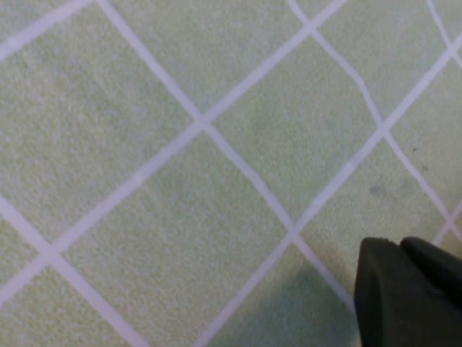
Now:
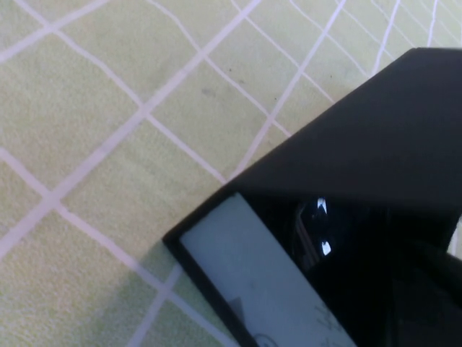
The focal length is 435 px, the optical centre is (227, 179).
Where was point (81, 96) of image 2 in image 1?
[225, 228]
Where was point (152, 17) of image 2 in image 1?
[330, 82]
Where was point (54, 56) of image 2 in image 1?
[202, 171]
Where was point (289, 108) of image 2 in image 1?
out of view
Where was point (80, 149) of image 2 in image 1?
[213, 304]
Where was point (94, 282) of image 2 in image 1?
out of view
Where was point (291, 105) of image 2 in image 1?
out of view
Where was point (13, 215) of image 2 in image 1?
out of view
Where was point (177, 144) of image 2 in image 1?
[325, 279]
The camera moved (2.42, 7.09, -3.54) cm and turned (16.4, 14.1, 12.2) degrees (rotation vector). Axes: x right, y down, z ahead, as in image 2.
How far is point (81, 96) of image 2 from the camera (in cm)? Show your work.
Match in image 1: (225, 228)
Lens distortion: small
With the camera's turn undone = (225, 228) rotated by (-16.4, -14.1, -12.2) degrees = (137, 377)
Parallax in y = 377 - 96 = 281 px
Pixels from centre = 377 - 179 = 198 px
Depth = (focal length × move down - pixels from centre × move ahead) / parallax = (435 × 7.09 - 198 × (-3.54)) / 281 = (3084.15 - (-700.92)) / 281 = 3785.07 / 281 = 13.5 cm
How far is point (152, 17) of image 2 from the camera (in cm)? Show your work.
Match in image 1: (330, 82)
Lens distortion: small
With the camera's turn undone = (330, 82) rotated by (-16.4, -14.1, -12.2) degrees = (211, 201)
Parallax in y = 201 - 17 = 184 px
Pixels from centre = 201 - 179 = 22 px
Depth = (focal length × move down - pixels from centre × move ahead) / parallax = (435 × 7.09 - 22 × (-3.54)) / 184 = (3084.15 - (-77.88)) / 184 = 3162.03 / 184 = 17.2 cm
